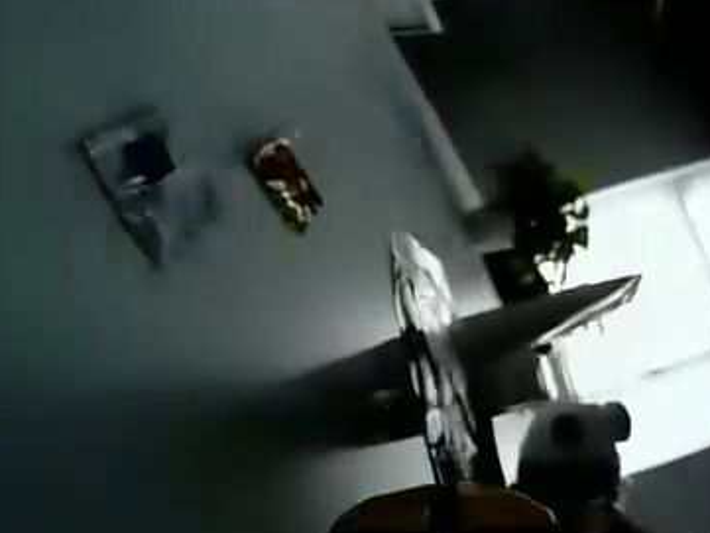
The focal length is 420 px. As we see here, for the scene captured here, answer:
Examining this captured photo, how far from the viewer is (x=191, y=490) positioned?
0.129 metres

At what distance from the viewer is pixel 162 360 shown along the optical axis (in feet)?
0.472

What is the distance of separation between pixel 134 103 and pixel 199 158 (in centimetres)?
4.9

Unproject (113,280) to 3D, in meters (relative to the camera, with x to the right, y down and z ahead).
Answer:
(-0.091, 0.003, 0.136)

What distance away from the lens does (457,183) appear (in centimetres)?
124.5

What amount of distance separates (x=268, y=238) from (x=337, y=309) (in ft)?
0.244

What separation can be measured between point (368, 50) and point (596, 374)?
2154mm

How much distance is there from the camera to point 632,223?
2141 mm

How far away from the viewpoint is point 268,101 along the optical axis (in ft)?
0.969

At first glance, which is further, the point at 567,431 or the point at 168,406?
the point at 567,431

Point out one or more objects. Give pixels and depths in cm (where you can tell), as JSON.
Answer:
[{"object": "plant", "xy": [537, 207], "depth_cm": 101.2}, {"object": "bright window", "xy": [685, 296]}]

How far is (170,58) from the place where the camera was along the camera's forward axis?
0.201 meters

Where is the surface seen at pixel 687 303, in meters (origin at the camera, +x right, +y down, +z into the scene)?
(1.927, 0.178, 1.867)

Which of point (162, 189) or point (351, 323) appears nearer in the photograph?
point (162, 189)

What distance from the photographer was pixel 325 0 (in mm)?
546

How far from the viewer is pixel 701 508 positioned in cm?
146.6

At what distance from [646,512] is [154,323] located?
2.639m

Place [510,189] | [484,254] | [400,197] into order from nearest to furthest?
[400,197] → [510,189] → [484,254]
